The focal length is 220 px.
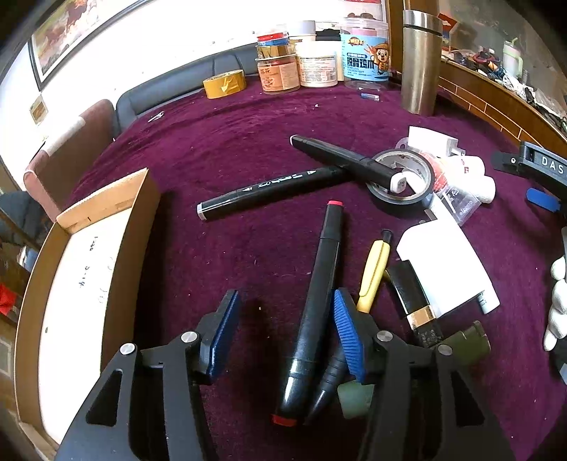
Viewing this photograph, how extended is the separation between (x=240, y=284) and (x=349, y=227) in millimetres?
86

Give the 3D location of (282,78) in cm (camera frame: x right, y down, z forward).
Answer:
(-0.4, -31.1, 33.8)

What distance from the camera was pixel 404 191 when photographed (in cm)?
16.1

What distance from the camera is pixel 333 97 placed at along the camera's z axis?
0.32 metres

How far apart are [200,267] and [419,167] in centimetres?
19.3

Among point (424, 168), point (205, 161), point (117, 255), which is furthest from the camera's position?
point (205, 161)

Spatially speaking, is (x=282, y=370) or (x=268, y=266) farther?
(x=268, y=266)

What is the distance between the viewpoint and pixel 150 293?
142mm

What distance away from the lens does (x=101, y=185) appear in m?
0.27

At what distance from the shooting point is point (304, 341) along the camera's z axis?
0.332ft

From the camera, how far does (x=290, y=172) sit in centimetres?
20.0

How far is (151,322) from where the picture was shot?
127mm

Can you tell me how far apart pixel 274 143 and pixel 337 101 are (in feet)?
0.56

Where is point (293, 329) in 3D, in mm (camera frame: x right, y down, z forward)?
(5, 51, 117)

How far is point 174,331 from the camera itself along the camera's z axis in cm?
12.3

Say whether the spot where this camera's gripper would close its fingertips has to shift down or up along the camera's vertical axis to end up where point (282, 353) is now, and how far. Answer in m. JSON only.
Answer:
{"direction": "down", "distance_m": 0.028}

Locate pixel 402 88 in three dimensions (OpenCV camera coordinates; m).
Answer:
(0.196, -0.252, 0.257)

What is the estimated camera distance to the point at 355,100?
0.31 meters

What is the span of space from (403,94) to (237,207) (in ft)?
1.09

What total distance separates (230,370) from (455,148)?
0.28 meters

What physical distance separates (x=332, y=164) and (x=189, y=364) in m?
0.18

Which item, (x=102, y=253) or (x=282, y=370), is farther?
(x=102, y=253)

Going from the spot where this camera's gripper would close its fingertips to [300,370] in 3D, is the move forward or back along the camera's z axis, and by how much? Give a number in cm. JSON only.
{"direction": "back", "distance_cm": 3.8}

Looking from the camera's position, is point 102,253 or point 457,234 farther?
point 102,253

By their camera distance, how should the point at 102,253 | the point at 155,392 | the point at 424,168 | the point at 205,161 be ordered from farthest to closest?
the point at 205,161, the point at 102,253, the point at 424,168, the point at 155,392

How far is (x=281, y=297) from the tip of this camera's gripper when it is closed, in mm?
2

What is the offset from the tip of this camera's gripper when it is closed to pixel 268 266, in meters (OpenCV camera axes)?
(-0.011, -0.017, 0.014)
